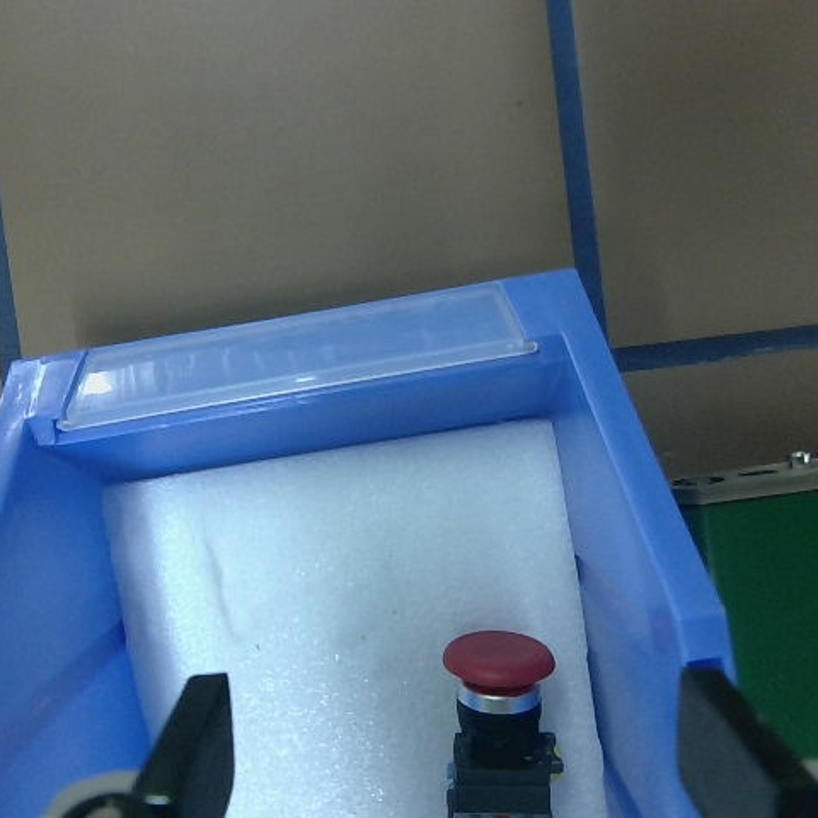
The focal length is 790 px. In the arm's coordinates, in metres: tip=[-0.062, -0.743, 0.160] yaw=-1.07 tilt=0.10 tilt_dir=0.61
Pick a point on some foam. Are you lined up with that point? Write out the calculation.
Foam: pixel (321, 575)
Going straight down, the gripper lands at: (428, 560)
Offset right in the picture ≈ -0.040 m
Offset up in the picture ≈ -0.004 m
Picture right, in the arm's axes = (cos(yaw), sin(yaw)) = (cos(-1.07), sin(-1.07)) = (0.480, -0.877)
Picture up, in the arm's axes = (-sin(yaw), cos(yaw)) = (0.877, 0.480)
Move = offset right * picture right + offset up * picture up = -0.040 * (0.480, -0.877) + (-0.004) * (0.877, 0.480) = (-0.023, 0.033) m
Goal = tip + move = (-0.062, -0.743) + (-0.023, 0.033) = (-0.085, -0.710) m
Distance to move = sqrt((-0.023)^2 + 0.033^2) = 0.040 m
Lined up (within 0.02 m)? 0.040 >= 0.02, so no
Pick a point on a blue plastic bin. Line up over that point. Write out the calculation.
Blue plastic bin: pixel (21, 706)
Going straight down, the gripper lands at: (428, 560)
Offset right in the picture ≈ -0.124 m
Offset up in the picture ≈ -0.028 m
Picture right, in the arm's axes = (cos(yaw), sin(yaw)) = (cos(-1.07), sin(-1.07)) = (0.480, -0.877)
Picture up, in the arm's axes = (-sin(yaw), cos(yaw)) = (0.877, 0.480)
Move = offset right * picture right + offset up * picture up = -0.124 * (0.480, -0.877) + (-0.028) * (0.877, 0.480) = (-0.084, 0.095) m
Goal = tip + move = (-0.062, -0.743) + (-0.084, 0.095) = (-0.146, -0.648) m
Distance to move = sqrt((-0.084)^2 + 0.095^2) = 0.127 m
Lined up already (within 0.02 m)? 0.127 >= 0.02, so no
